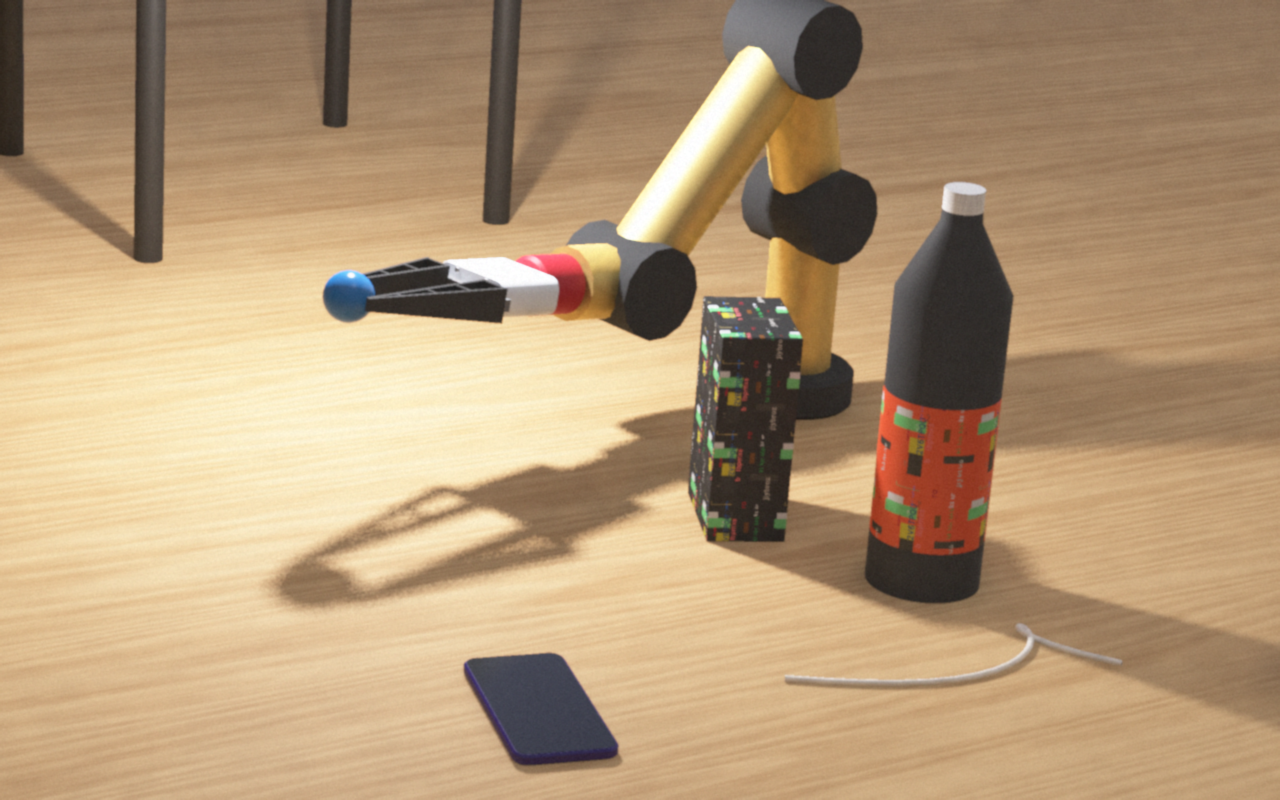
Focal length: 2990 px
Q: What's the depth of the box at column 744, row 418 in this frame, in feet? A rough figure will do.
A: 8 feet.
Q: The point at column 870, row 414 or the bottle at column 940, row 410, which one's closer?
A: The bottle at column 940, row 410.
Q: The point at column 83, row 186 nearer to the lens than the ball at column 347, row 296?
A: No.
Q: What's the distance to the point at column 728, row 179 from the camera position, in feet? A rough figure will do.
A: 8 feet.
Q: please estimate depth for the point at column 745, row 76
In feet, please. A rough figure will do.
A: 8 feet.
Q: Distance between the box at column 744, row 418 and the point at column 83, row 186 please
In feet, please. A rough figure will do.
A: 3 feet.
